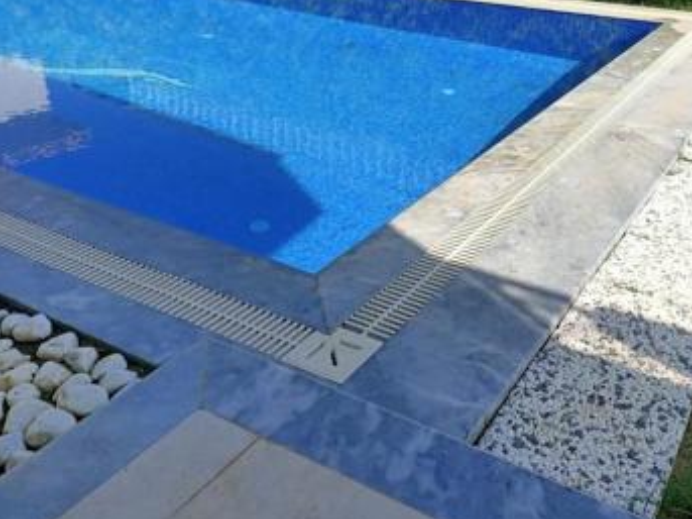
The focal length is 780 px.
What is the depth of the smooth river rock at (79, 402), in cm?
278.3
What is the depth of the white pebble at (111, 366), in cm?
297.7
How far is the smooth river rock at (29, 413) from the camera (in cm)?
275.2
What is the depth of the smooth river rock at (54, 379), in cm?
292.2
